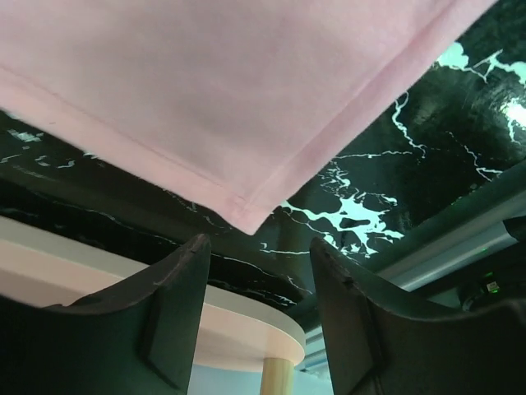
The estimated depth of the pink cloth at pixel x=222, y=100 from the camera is 0.139 meters.
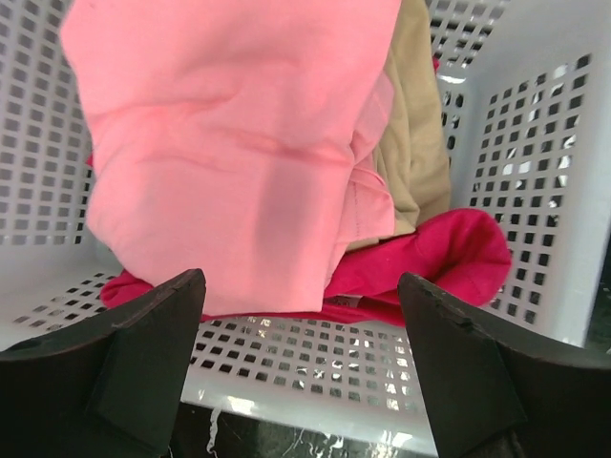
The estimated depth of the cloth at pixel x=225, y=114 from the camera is 0.214 meters.
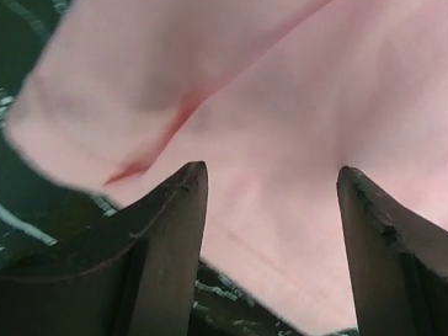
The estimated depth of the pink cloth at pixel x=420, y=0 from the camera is 0.129 meters.
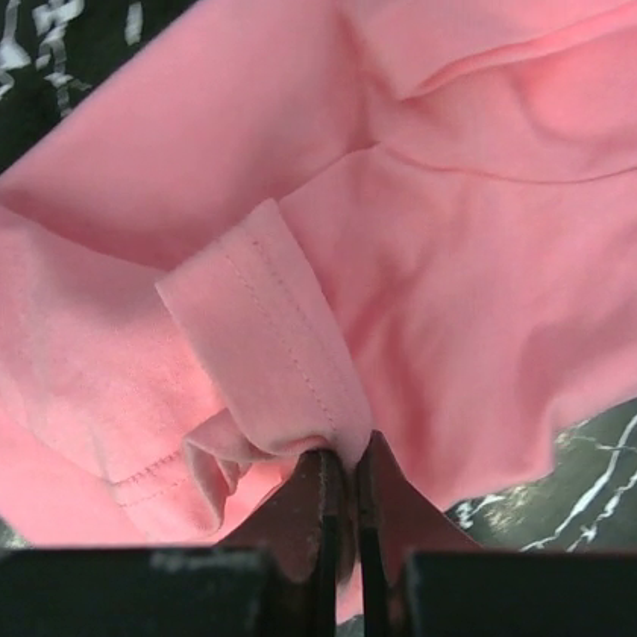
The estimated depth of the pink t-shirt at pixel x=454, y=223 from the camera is 0.177 meters.
